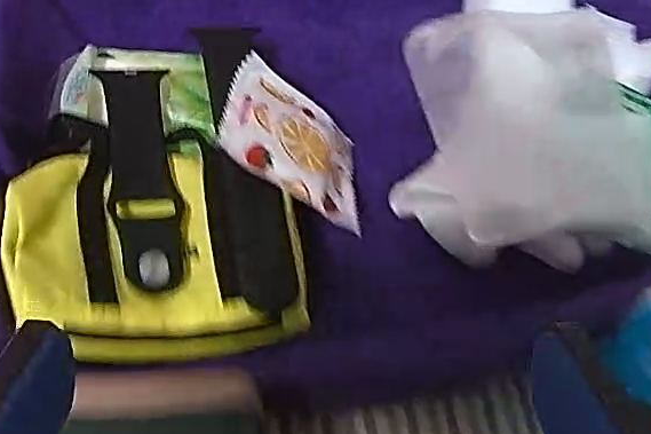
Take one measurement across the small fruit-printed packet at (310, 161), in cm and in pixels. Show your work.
Real span ≈ 6.5 cm
Edge pixels: (228, 92), (356, 200)
Span in the image = √((356 - 228)² + (200 - 92)²) = 167 px
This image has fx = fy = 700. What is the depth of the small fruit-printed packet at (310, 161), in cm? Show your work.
Depth = focal length × real span / span in the image = 700 × 6.5 / 167 = 27.2 cm
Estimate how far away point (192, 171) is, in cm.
25.7
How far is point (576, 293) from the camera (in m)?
0.265
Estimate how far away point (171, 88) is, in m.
0.280
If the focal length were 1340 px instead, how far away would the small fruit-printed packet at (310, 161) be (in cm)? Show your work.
Depth = focal length × real span / span in the image = 1340 × 6.5 / 167 = 52.2 cm
